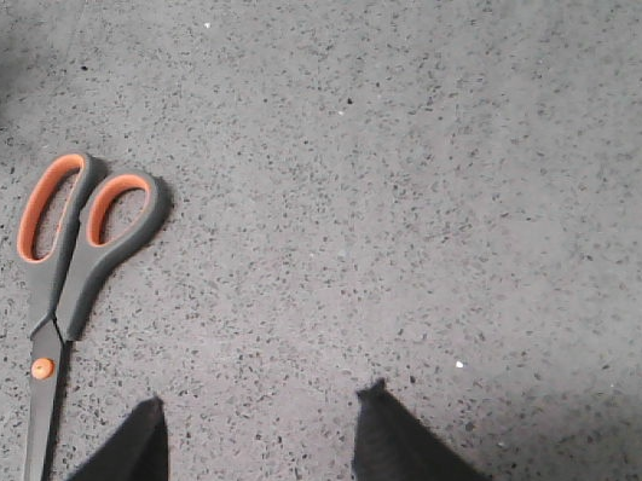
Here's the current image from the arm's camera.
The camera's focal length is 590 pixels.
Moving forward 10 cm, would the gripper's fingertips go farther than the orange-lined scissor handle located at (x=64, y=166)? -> No
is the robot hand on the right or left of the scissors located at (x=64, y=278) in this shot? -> right
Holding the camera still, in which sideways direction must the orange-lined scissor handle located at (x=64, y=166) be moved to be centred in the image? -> right
